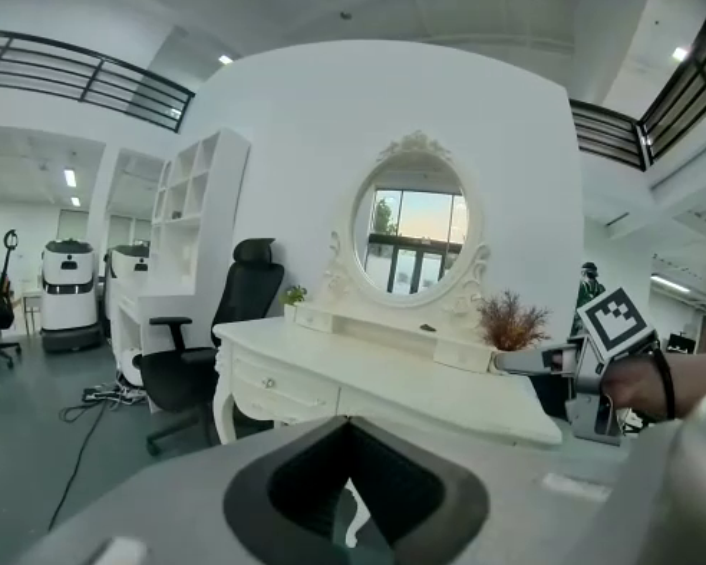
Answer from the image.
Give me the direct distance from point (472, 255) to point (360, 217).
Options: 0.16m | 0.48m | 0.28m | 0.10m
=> 0.48m
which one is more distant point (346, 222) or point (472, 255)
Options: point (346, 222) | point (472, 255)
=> point (346, 222)
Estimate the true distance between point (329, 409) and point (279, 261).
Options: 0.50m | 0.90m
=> 0.90m
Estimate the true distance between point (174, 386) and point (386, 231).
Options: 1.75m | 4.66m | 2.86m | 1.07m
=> 1.07m
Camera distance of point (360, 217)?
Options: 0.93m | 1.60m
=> 0.93m
